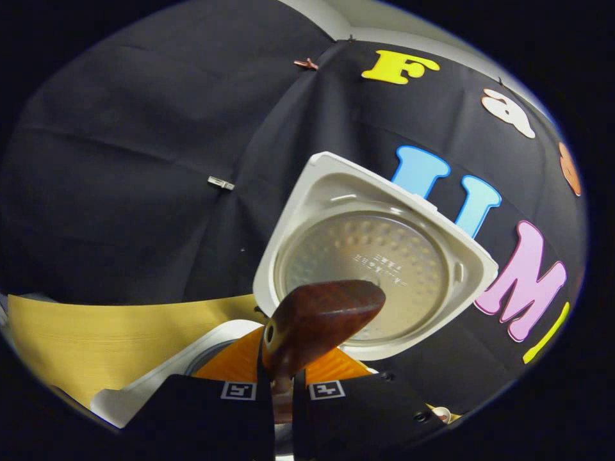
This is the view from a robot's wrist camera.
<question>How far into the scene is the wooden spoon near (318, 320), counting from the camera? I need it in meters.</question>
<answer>Approx. 0.058m.</answer>
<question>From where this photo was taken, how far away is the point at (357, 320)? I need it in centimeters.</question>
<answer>Approx. 6.2cm.</answer>
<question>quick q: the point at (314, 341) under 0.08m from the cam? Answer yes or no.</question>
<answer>Yes.</answer>
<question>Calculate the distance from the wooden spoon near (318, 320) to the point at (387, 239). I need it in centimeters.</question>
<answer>Approx. 14.6cm.</answer>
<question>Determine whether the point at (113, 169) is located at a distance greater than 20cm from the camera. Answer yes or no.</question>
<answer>Yes.</answer>
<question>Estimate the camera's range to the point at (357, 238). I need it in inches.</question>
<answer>Approx. 7.6in.</answer>
